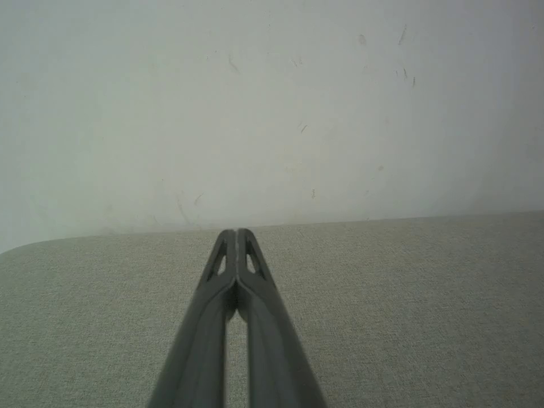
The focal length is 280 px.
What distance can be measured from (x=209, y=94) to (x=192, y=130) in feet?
0.230

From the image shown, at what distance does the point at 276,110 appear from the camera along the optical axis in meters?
0.472

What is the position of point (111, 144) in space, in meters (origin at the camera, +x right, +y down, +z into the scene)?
(-0.284, -0.105, 0.466)

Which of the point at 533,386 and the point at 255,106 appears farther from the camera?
the point at 255,106

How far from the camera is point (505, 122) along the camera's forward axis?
540mm

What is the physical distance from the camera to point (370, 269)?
0.327 meters

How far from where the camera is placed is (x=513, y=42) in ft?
1.511

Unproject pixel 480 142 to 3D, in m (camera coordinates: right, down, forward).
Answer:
(0.399, -0.118, 0.556)

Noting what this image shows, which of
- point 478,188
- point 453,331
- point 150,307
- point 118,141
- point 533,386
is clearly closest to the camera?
point 533,386

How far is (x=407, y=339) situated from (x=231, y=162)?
38.0cm

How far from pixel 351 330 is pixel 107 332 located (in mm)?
229

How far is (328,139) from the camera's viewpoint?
51.4 centimetres

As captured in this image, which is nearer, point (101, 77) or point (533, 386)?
point (533, 386)

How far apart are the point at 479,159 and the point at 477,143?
0.124 ft

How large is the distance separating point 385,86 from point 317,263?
327mm

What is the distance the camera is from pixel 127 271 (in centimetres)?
34.0

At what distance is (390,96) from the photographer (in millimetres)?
485

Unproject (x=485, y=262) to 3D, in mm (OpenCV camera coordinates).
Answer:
(242, 66, 333)

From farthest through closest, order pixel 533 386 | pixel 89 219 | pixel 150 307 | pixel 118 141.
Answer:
pixel 89 219
pixel 118 141
pixel 150 307
pixel 533 386

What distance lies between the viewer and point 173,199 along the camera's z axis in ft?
1.774

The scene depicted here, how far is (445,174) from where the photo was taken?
585 mm

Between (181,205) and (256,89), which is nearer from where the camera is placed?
(256,89)

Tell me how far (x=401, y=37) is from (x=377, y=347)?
0.440 meters
